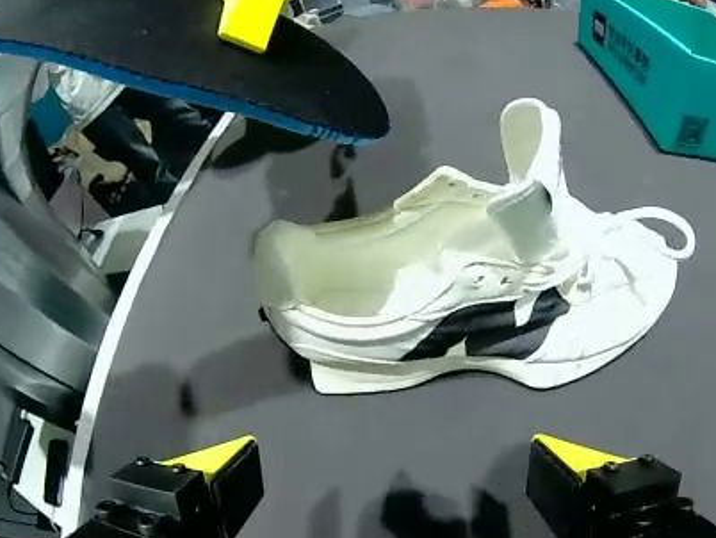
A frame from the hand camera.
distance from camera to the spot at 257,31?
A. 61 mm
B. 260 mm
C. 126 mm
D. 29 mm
C

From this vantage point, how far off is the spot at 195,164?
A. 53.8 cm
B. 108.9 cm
A

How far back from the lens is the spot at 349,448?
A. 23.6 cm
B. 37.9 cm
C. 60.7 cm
A

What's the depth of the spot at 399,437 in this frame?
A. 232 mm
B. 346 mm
A

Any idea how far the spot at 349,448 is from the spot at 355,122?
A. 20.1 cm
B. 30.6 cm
A

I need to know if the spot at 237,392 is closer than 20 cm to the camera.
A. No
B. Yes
A

